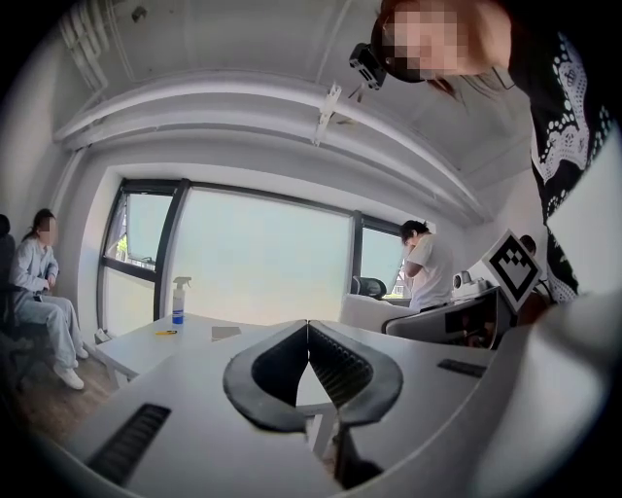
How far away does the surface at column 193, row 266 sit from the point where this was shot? The surface at column 193, row 266 sits about 998 millimetres away.
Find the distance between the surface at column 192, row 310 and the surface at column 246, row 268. 583 millimetres or so.
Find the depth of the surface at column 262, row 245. Somewhere near 1154 millimetres.
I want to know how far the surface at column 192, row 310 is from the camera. 952 millimetres, roughly.
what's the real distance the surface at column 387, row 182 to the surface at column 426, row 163 Close to 370 millimetres.
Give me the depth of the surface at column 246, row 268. Maybe 1102 millimetres.
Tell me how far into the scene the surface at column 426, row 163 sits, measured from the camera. 907 millimetres, roughly.
